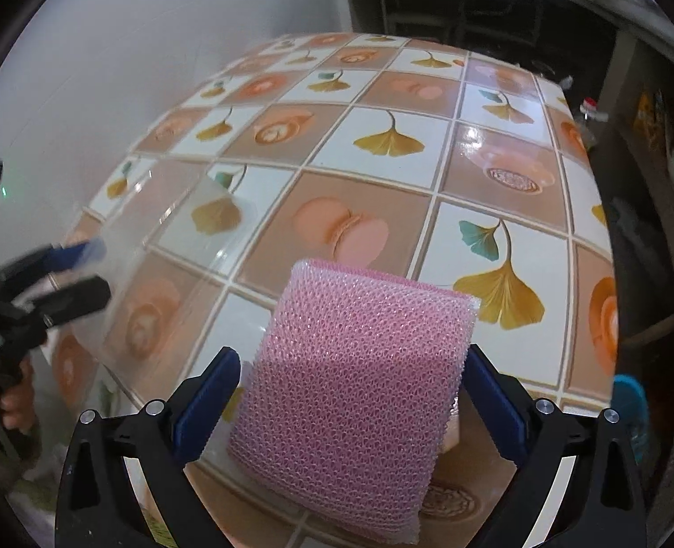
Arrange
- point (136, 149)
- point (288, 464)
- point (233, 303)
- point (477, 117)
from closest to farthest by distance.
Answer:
point (288, 464) < point (233, 303) < point (477, 117) < point (136, 149)

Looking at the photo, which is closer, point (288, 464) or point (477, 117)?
point (288, 464)

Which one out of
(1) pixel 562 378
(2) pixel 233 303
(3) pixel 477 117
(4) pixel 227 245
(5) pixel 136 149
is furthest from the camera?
(5) pixel 136 149

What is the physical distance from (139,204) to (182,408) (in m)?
0.243

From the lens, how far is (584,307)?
4.20 inches

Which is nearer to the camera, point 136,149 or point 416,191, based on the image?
point 416,191

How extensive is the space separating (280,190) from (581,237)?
212 millimetres

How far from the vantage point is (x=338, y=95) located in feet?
0.786

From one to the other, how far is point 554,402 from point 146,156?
0.443 meters

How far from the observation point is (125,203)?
22.6cm

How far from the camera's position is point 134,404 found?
0.126 m

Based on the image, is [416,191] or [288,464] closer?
[288,464]

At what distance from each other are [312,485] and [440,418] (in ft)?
0.156

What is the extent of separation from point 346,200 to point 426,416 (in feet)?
0.434

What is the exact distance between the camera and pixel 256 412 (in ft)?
0.273

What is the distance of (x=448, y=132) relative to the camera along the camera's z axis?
187 millimetres

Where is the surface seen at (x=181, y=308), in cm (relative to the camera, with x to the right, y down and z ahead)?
(-9.9, 2.2, 15.3)

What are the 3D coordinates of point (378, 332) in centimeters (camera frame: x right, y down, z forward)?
(1.4, 2.0, 9.0)

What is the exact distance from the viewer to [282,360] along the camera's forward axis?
0.297 ft

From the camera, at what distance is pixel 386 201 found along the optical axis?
16.3cm

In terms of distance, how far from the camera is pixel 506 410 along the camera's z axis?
6.4 cm

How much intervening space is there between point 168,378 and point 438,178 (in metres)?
0.212

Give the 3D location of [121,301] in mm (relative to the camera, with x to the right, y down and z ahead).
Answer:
(-173, 21, 168)
